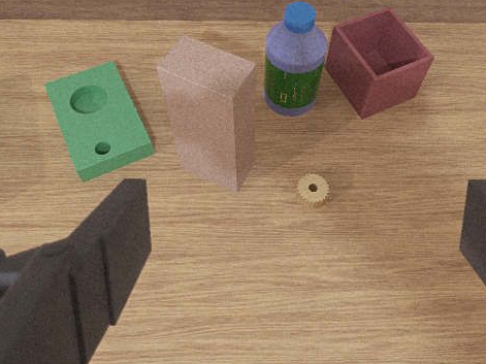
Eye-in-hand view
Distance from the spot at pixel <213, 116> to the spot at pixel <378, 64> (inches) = 11.1
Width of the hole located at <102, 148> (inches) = 0.6
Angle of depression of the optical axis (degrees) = 63
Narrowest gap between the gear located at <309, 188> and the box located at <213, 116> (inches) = 2.1
